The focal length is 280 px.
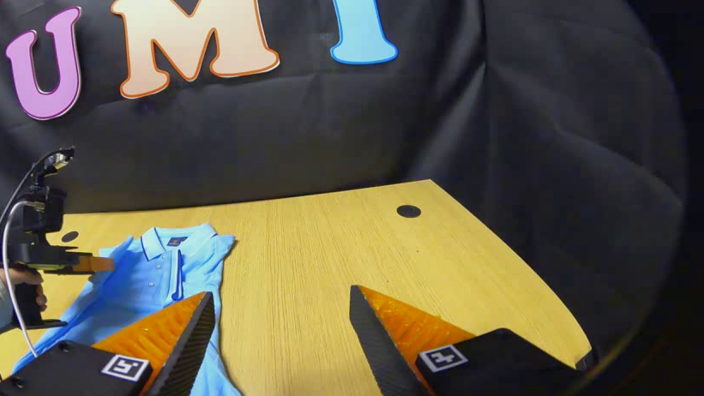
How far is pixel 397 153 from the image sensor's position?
708 millimetres

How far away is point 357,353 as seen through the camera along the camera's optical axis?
0.286 metres

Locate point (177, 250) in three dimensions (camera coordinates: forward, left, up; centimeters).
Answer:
(40.3, 30.0, -11.4)

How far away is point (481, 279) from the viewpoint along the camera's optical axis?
39.5cm

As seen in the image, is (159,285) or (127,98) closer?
(159,285)

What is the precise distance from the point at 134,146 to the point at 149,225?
0.216 metres

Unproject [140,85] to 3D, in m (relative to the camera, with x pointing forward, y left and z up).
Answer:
(0.396, 0.427, 0.269)

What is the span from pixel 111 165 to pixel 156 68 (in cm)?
29.8

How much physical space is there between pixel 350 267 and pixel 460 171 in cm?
57.4

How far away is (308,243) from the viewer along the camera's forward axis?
1.580 feet

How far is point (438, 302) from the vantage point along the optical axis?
1.184ft

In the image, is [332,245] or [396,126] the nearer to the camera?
[332,245]

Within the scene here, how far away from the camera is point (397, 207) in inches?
23.46

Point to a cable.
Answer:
[4,245]

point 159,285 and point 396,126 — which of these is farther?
point 396,126

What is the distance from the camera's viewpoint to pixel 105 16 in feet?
0.883

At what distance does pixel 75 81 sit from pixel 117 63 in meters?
0.115

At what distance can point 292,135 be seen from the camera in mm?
582

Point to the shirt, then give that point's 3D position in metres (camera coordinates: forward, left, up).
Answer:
(159, 273), at (0.358, 0.310, -0.155)
